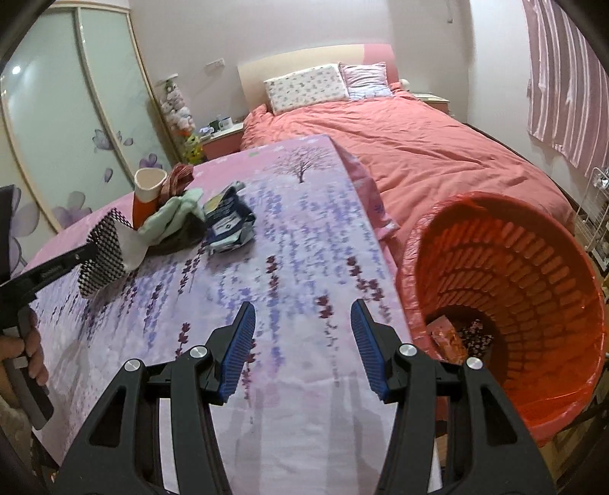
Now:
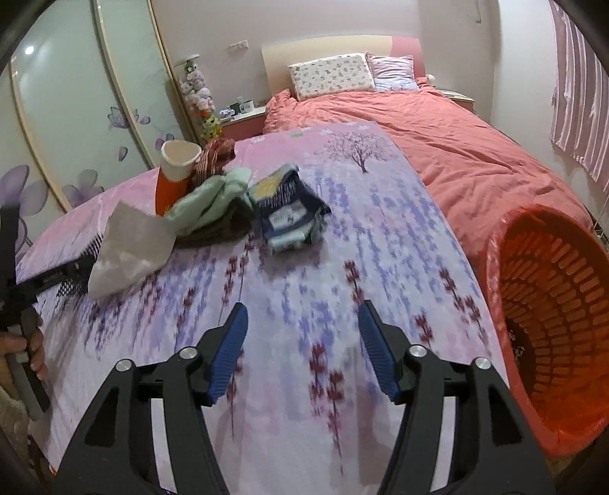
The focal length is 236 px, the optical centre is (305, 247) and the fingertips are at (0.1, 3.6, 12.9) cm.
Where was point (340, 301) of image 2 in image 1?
[260, 287]
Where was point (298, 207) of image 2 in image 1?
[234, 217]
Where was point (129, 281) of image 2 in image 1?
[113, 285]
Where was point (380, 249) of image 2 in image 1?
[298, 245]
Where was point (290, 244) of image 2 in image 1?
[227, 245]
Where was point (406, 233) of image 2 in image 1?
[324, 231]
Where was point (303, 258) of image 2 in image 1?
[238, 256]
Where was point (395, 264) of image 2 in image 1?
[308, 256]
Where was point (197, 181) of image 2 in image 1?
[162, 201]
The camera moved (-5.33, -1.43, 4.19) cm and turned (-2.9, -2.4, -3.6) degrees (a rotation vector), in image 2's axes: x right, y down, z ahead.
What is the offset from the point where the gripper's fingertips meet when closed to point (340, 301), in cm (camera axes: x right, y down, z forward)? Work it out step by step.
Same point in image 1: (260, 287)
Lens distortion: small
With the camera's turn undone = (260, 287) rotated by (2.9, 2.4, 3.6) degrees = (268, 272)
Shift in x = 268 − 340 = -72 px
Pixels from centre = 268 − 305 = -37 px
Depth = (focal length × move right − pixels from centre × move ahead) / shift = (236 × (-5.33) − (-37) × 4.19) / (-72) = (-1257.88 − (-155.03)) / (-72) = -1102.85 / (-72) = 15.3 cm
Right of the camera = (x − centre x) × depth / focal length = (340 − 305) × 15.3 / 236 = 2.3 cm
Down from the camera = (y − centre y) × depth / focal length = (301 − 247) × 15.3 / 236 = 3.5 cm
Offset = (right, down, depth) − fingertips = (2.3, 3.5, 15.3) − (0.1, 3.6, 12.9) = (2.2, -0.1, 2.4) cm
If I closed now, would that point be between the fingertips? no
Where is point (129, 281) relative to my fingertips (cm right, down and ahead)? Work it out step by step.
Same point in image 1: (113, 285)
Lens distortion: large, but it mostly cancels out here
With the camera's turn undone = (113, 285) rotated by (2.9, 2.4, 3.6) degrees = (128, 260)
Shift in y = 260 − 281 = -21 px
Pixels from centre = 260 − 247 = 13 px
Depth = (focal length × move down − pixels from centre × move ahead) / shift = (236 × (-1.43) − 13 × 4.19) / (-21) = (-337.48 − 54.47) / (-21) = -391.95 / (-21) = 18.7 cm
Right of the camera ≈ -17.8 cm
Down from the camera ≈ 3.5 cm
Offset = (right, down, depth) − fingertips = (-17.8, 3.5, 18.7) − (0.1, 3.6, 12.9) = (-17.9, -0.1, 5.8) cm
If I closed now, would that point be between the fingertips? no
